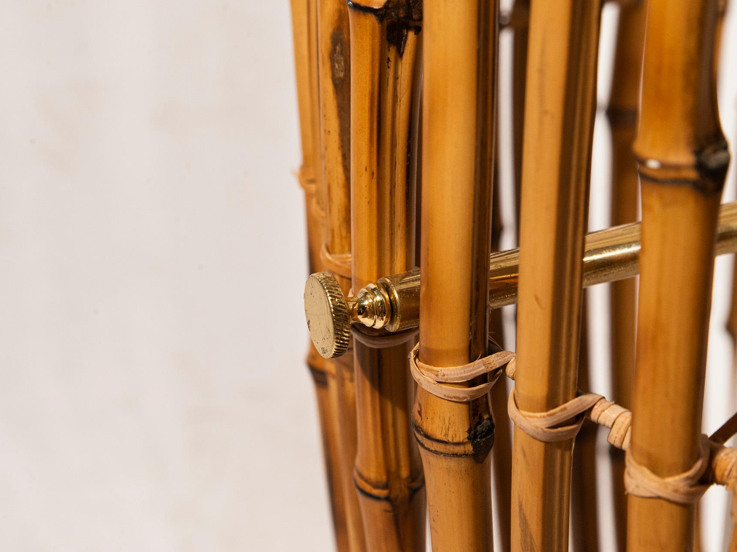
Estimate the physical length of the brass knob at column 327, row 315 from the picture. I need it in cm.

1.9 centimetres

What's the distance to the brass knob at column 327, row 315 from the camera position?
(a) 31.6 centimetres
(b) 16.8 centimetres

a

